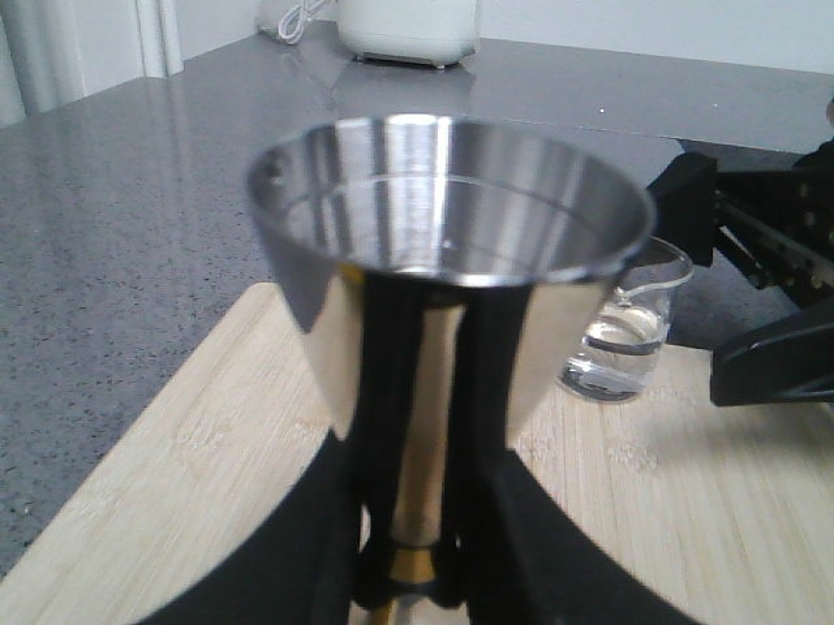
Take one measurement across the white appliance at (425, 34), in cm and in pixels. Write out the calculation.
True size: about 20.2 cm
Endpoints: (339, 34), (478, 34)
Size in the image = 478 - 339 = 139 px
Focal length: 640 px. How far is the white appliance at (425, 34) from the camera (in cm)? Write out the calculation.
Distance from the camera = focal length * true size / size in the image = 640 * 20.2 / 139 = 93.0 cm
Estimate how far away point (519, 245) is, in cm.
9.0
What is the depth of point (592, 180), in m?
0.085
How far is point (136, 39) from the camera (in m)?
0.733
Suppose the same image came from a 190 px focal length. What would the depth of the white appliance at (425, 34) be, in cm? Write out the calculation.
Distance from the camera = focal length * true size / size in the image = 190 * 20.2 / 139 = 27.6 cm
